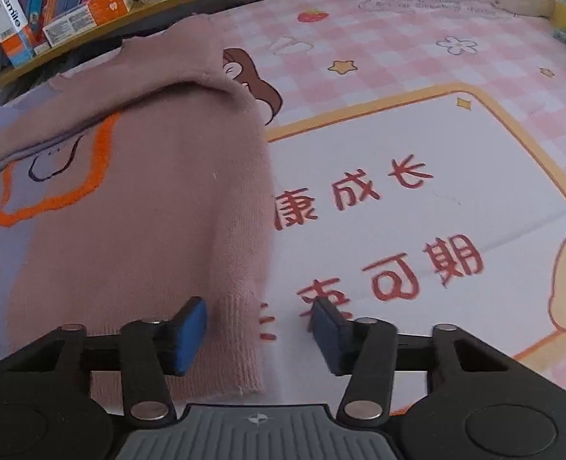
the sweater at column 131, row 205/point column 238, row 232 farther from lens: The sweater at column 131, row 205.
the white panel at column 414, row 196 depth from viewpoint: 20 cm.
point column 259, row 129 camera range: 25 cm.
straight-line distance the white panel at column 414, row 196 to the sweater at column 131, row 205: 18 cm.
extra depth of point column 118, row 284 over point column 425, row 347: 11 cm.
